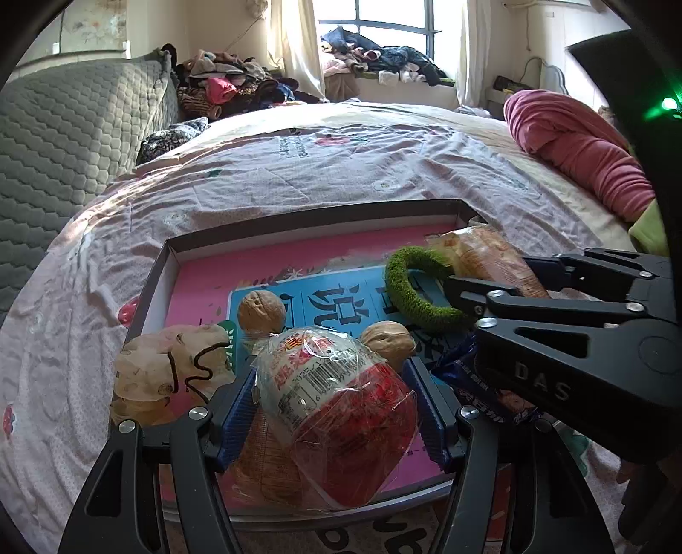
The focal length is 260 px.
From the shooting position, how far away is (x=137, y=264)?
0.776 feet

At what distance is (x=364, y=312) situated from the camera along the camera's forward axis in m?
0.189

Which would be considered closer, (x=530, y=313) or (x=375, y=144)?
(x=530, y=313)

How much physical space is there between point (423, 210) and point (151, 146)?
3.364ft

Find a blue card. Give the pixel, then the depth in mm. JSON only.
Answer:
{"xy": [332, 298], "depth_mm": 198}

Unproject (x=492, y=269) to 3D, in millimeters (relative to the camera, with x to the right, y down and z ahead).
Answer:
(82, -12, 122)

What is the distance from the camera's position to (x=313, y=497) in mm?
89

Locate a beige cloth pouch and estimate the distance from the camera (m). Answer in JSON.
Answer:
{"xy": [166, 374], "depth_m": 0.114}

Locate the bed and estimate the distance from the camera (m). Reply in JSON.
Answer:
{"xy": [341, 161], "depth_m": 0.370}

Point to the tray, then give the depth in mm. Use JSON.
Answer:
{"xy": [299, 217], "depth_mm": 236}

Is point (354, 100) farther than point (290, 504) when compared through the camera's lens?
Yes

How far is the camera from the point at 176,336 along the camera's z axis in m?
0.124

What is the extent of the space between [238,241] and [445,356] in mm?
202

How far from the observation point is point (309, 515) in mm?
89

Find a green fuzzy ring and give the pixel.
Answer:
(409,289)

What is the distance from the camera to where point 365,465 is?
7.5cm

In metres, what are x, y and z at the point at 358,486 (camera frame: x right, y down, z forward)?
(0.007, 0.069, 0.075)

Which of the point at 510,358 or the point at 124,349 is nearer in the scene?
the point at 510,358

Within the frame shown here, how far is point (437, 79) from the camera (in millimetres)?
1856

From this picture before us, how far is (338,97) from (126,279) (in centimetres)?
241.9

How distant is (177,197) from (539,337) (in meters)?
0.437

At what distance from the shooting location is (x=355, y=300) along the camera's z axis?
0.196m
